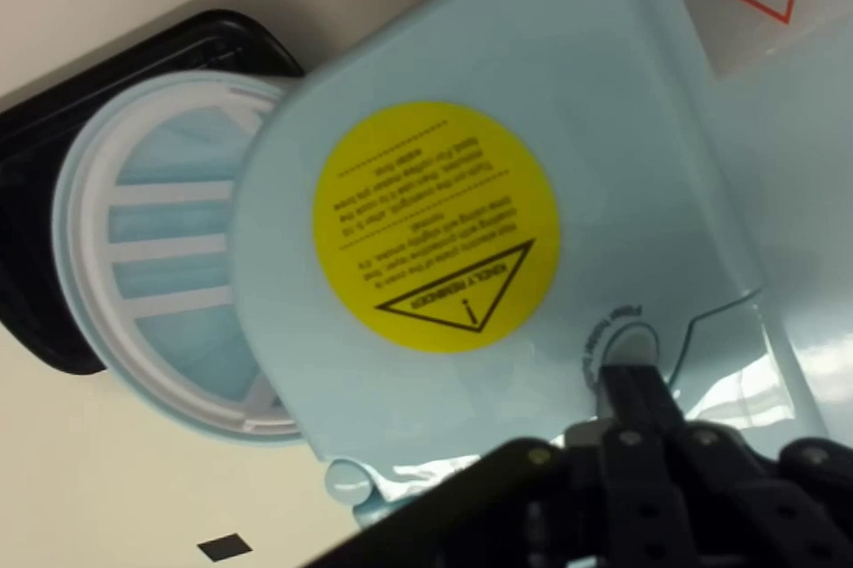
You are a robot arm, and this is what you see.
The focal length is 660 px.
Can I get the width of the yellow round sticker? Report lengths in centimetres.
6.5 cm
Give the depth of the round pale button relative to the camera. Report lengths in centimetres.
17.2 cm
